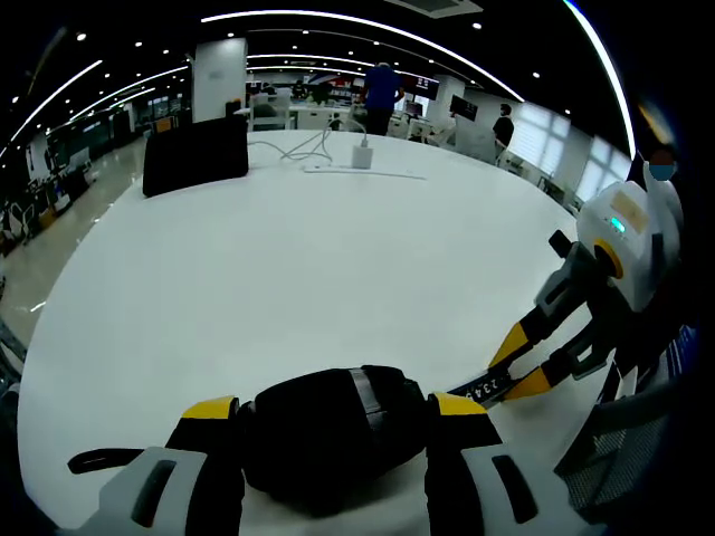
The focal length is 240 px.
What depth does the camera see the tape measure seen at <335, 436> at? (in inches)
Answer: Approximately 3 in.
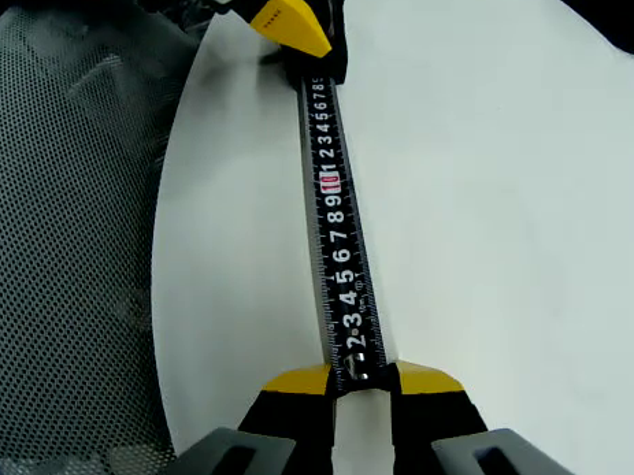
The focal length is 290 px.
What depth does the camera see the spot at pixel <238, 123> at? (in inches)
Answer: Approximately 8 in.
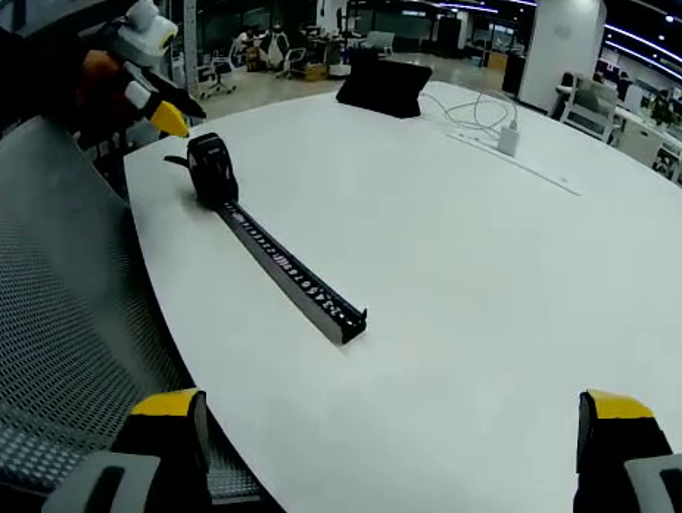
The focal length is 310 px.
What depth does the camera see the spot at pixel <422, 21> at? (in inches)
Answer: Approximately 191 in.
